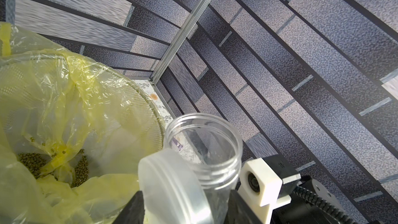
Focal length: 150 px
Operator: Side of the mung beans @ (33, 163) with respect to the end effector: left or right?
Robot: Left
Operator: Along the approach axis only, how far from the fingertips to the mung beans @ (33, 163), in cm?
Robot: 14.4cm
